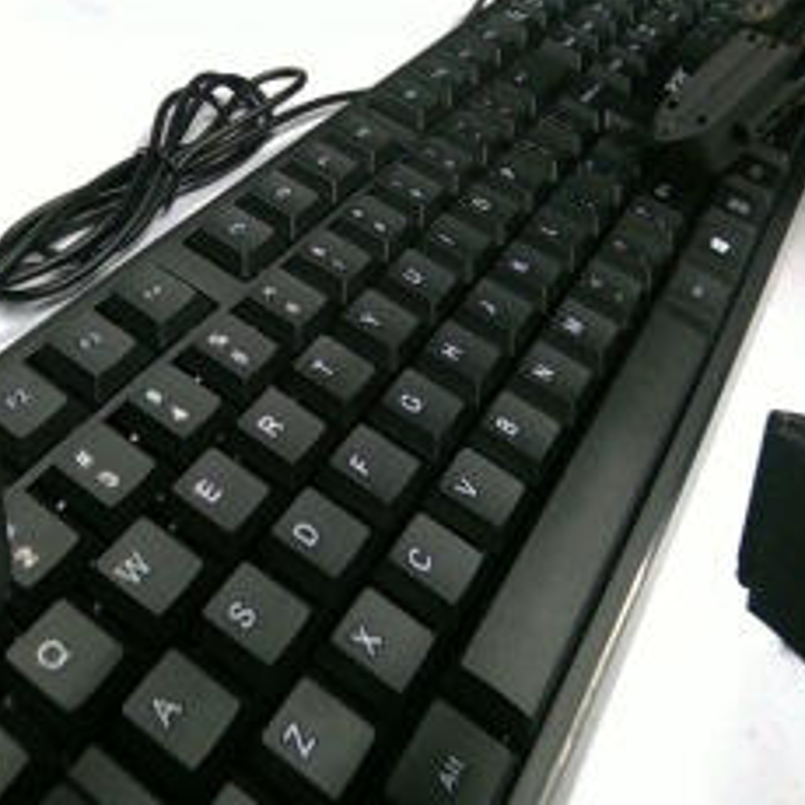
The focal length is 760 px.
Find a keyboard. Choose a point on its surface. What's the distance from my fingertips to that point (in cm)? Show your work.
Where the fingertips would meet: at (369, 435), depth ≈ 11.4 cm
Keyboard: at (351, 418), depth ≈ 15.8 cm
Ahead = object depth − fingertip depth = 15.8 − 11.4 = 4.4 cm
Right of the fingertips ≈ 0.0 cm
Down from the fingertips ≈ -0.1 cm
Straight-line distance = √(ahead² + right² + down²) = √(4.4² + 0.0² + (-0.1)²) = 4.4 cm
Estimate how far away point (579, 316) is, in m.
0.183
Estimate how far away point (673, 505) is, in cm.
16.0
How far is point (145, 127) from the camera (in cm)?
24.1
